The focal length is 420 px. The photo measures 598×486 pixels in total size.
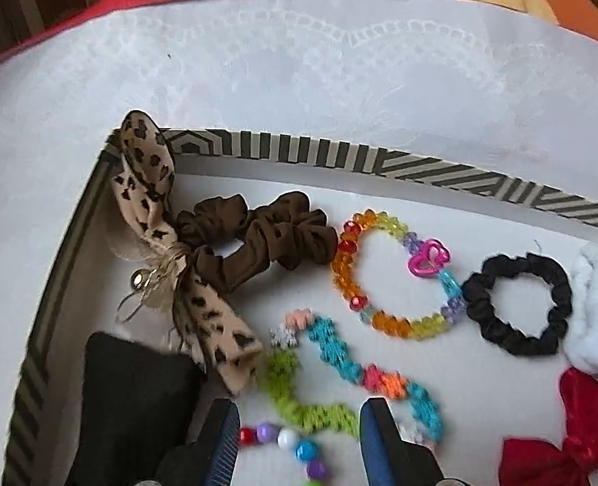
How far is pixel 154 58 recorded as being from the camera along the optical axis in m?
0.25

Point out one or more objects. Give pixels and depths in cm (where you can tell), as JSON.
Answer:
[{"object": "black scrunchie", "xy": [518, 305], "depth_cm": 21.5}, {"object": "snowflake bracelet", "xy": [336, 384]}, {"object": "striped tray", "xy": [439, 168], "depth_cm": 22.2}]

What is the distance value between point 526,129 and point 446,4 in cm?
11.2

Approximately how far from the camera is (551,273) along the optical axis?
208mm

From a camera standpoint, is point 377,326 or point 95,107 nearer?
point 377,326

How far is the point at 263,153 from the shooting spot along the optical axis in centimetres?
22.4

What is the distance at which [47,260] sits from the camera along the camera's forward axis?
203mm

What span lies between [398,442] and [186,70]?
0.24 meters

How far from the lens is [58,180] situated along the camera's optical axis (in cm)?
22.8

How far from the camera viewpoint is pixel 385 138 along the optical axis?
0.807 feet

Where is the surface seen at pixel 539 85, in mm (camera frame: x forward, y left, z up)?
(265, -177, 124)

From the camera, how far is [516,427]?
178 millimetres

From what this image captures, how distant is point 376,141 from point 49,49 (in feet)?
0.81

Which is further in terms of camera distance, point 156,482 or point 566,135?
point 566,135

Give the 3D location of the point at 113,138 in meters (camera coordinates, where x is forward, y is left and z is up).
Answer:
(0.207, 0.098, 0.059)

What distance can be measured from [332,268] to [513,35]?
237 millimetres

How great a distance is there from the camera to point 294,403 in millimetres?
171

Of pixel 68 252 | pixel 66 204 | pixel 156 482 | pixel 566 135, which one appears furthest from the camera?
pixel 566 135
